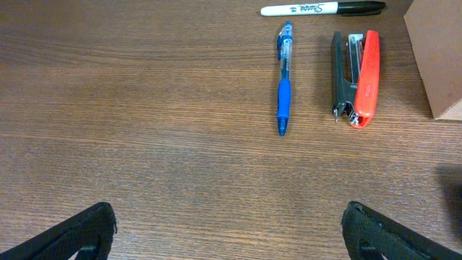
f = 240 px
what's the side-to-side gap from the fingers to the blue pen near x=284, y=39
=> Right: 5.7 centimeters
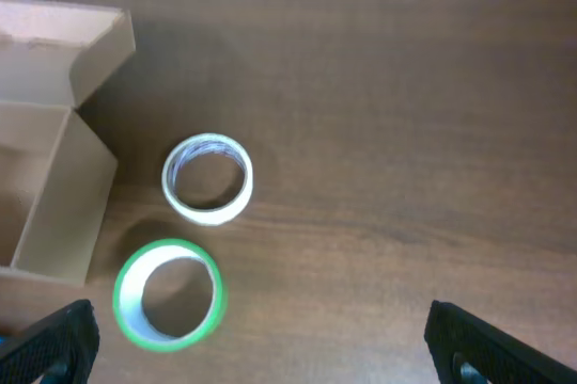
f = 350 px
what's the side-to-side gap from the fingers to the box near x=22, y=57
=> Left: 25.0 centimeters
